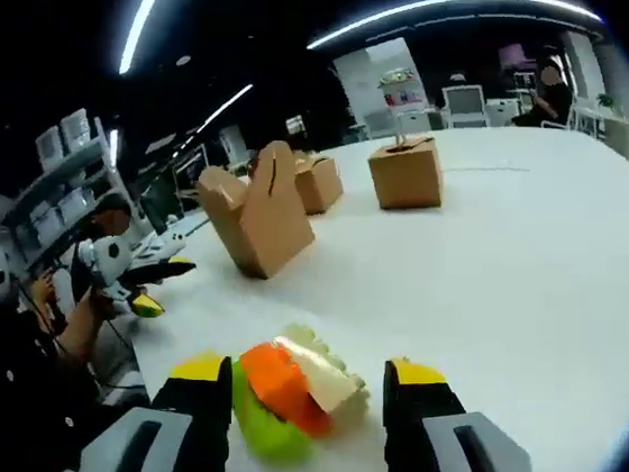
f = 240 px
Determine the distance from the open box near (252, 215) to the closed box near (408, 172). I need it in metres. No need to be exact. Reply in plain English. The distance is about 0.21 m.
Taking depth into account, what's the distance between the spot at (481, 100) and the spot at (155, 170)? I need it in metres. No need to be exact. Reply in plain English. Around 6.46 m, point to point.
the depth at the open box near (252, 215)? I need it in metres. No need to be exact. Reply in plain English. The depth is 0.27 m.
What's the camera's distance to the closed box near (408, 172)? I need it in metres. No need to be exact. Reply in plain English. I'd say 0.30 m.
